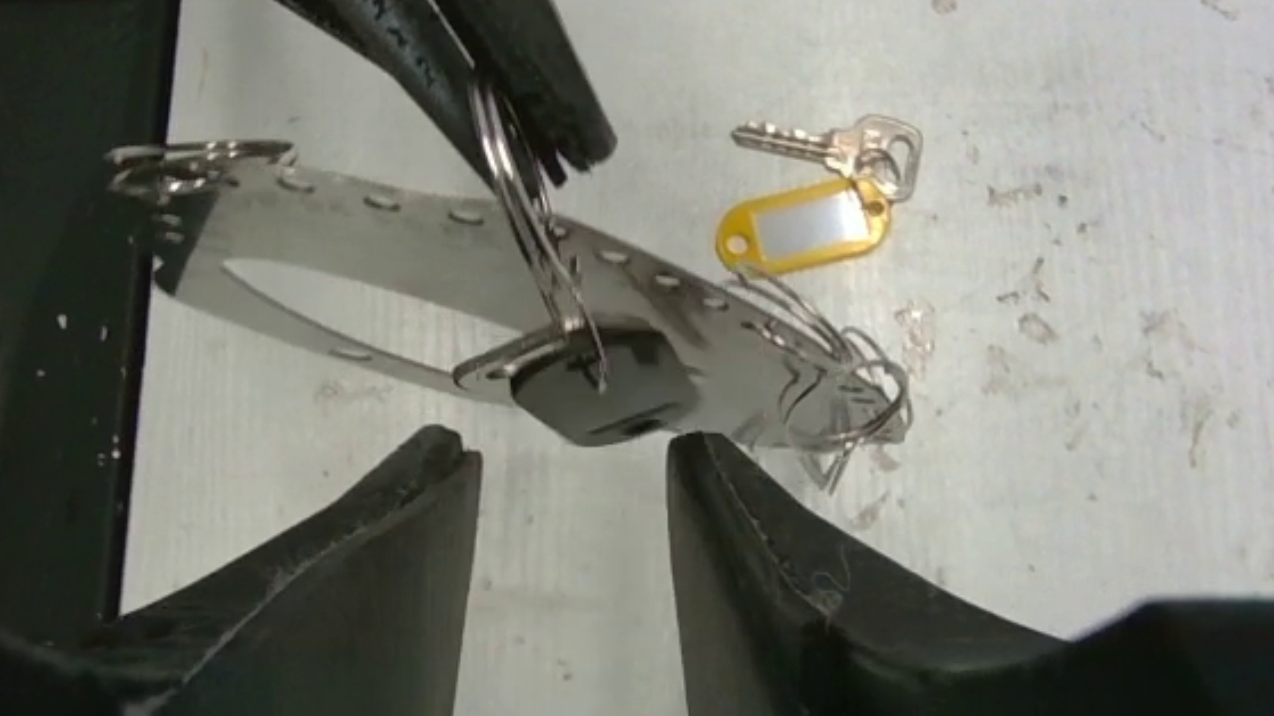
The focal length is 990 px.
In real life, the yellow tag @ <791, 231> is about 49 mm long.
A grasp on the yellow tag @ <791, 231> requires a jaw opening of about 22 mm.
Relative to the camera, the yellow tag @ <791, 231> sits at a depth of 282 mm.
